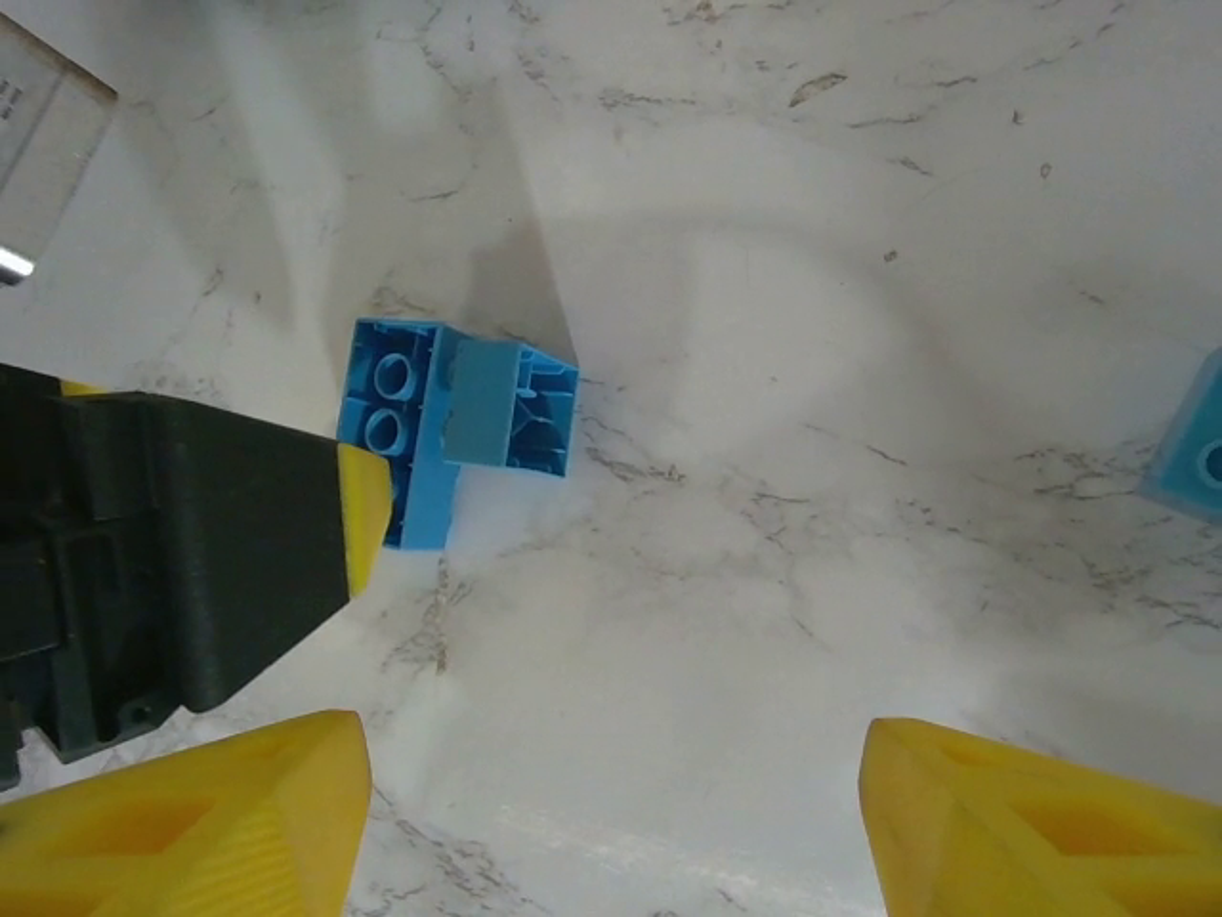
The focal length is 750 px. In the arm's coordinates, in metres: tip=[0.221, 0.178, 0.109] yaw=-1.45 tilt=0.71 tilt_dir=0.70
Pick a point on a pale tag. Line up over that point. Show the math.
Pale tag: pixel (31, 94)
Going straight down, the gripper lands at: (790, 670)
Offset right in the image ≈ -0.094 m
Offset up in the image ≈ 0.100 m
Image right, in the arm's axes = (cos(yaw), sin(yaw)) = (cos(-1.45), sin(-1.45)) = (0.121, -0.993)
Image up, in the arm's axes = (-sin(yaw), cos(yaw)) = (0.993, 0.121)
Move = offset right × image right + offset up × image up = -0.094 × (0.121, -0.993) + 0.100 × (0.993, 0.121) = (0.088, 0.105) m
New position = tip + move = (0.221, 0.178) + (0.088, 0.105) = (0.309, 0.283) m
Length of the move = √(0.088² + 0.105²) = 0.137 m
Lined up before the move (within 0.02 m)? 0.137 ≥ 0.02, so no
